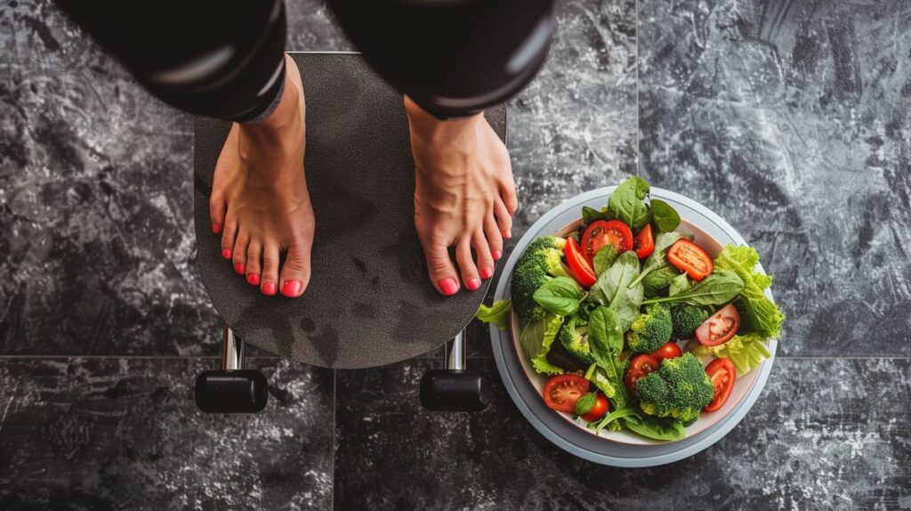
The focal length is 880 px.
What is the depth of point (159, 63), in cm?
51.8
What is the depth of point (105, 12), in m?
0.510
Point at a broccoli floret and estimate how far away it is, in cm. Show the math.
Location: (535, 274)
Endpoints: (519, 316), (551, 236)
Apparent span = √((551 − 519)² + (316 − 236)²) = 86 px
Actual span ≈ 8.0 cm
Distance from the camera = focal length × actual span ÷ apparent span = 880 × 8.0 ÷ 86 = 81.9 cm
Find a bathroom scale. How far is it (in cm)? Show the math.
Location: (350, 233)
Endpoints: (336, 52), (347, 367)
Apparent span = √((347 − 336)² + (367 − 52)²) = 315 px
Actual span ≈ 27.2 cm
Distance from the camera = focal length × actual span ÷ apparent span = 880 × 27.2 ÷ 315 = 76.0 cm
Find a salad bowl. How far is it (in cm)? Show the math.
Location: (575, 427)
Endpoints: (610, 187), (627, 466)
Apparent span = √((627 − 610)² + (466 − 187)²) = 280 px
Actual span ≈ 28.3 cm
Distance from the camera = focal length × actual span ÷ apparent span = 880 × 28.3 ÷ 280 = 88.9 cm
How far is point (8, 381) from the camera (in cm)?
98.6
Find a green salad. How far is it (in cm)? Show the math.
Location: (639, 317)
Endpoints: (483, 306), (775, 336)
Apparent span = √((775 − 483)² + (336 − 306)²) = 294 px
Actual span ≈ 27.3 cm
Distance from the camera = focal length × actual span ÷ apparent span = 880 × 27.3 ÷ 294 = 81.7 cm
